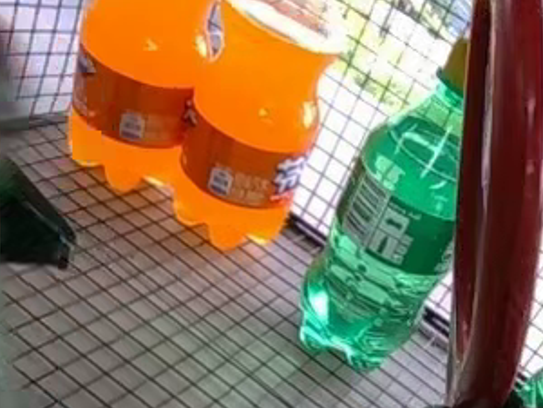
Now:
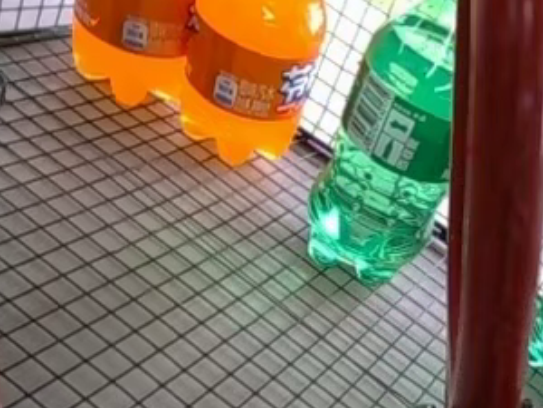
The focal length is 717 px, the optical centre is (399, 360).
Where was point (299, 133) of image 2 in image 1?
[288, 217]
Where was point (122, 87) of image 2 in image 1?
[116, 175]
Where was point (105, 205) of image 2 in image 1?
[100, 295]
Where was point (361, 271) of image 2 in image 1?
[352, 356]
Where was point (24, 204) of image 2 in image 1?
[19, 294]
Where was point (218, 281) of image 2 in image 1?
[212, 371]
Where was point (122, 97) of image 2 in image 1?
[115, 183]
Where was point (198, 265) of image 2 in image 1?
[192, 354]
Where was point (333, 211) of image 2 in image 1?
[322, 294]
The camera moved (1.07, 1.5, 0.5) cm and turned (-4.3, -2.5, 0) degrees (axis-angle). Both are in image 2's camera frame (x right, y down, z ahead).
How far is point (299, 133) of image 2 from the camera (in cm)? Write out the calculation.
Match in image 1: (288, 217)
Lens distortion: small
With the camera's turn undone = (288, 217) rotated by (4.3, 2.5, 0) degrees = (318, 161)
Parallax in y = 161 − 133 = 28 px
Pixels from centre = 161 − 360 = -199 px
Depth = (focal length × move down − pixels from centre × move ahead) ÷ parallax = (717 × 1.5 − (-199) × 0.5) ÷ 28 = (1075.5 − (-99.5)) ÷ 28 = 1175 ÷ 28 = 42.0 cm
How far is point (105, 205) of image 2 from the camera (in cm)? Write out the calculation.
Match in image 1: (100, 295)
Lens distortion: small
With the camera's turn undone = (100, 295) rotated by (4.3, 2.5, 0) degrees = (133, 242)
Parallax in y = 242 − 205 = 37 px
Pixels from centre = 242 − 360 = -118 px
Depth = (focal length × move down − pixels from centre × move ahead) ÷ parallax = (717 × 1.5 − (-118) × 0.5) ÷ 37 = (1075.5 − (-59)) ÷ 37 = 1134.5 ÷ 37 = 30.7 cm
